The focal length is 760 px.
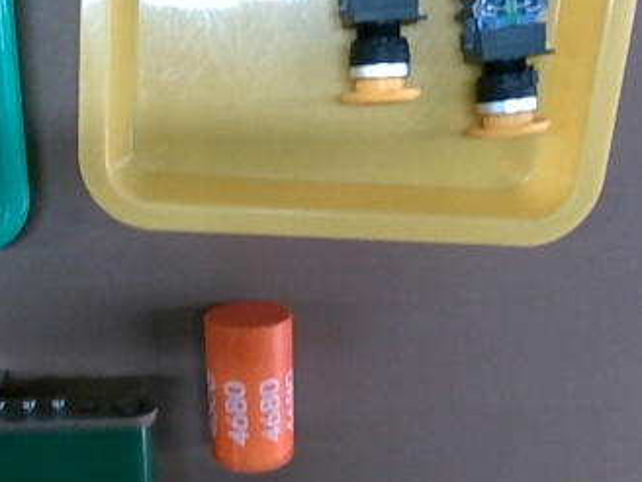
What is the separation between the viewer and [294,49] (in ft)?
1.277

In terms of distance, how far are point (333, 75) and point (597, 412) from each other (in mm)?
256

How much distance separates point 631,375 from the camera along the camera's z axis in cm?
47.1

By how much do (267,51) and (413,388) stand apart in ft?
0.683

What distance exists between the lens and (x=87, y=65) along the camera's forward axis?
34.7cm

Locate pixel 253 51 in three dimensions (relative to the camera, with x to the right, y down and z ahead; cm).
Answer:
(-3.5, -9.6, 38.5)

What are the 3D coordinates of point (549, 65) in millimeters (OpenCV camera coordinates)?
(118, -92, 415)

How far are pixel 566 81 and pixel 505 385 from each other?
17.4cm

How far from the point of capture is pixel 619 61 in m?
0.396

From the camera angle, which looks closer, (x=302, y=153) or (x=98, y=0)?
(x=98, y=0)

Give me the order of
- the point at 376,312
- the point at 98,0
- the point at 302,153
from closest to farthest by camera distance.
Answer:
1. the point at 98,0
2. the point at 302,153
3. the point at 376,312

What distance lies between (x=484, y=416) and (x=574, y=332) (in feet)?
0.232

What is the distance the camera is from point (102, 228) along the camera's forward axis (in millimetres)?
393

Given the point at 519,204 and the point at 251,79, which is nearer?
the point at 251,79

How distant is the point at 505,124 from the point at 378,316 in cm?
12.4

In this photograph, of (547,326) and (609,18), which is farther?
(547,326)

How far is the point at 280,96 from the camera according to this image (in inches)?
15.49

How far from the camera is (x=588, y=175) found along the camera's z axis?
1.337 feet

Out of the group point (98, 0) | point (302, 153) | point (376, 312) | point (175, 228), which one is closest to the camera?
point (98, 0)

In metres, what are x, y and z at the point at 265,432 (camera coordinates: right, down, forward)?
(-0.030, 0.099, 0.391)

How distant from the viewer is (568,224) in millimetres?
411

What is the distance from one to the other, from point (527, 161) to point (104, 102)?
0.743ft

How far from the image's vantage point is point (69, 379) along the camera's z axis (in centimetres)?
40.9
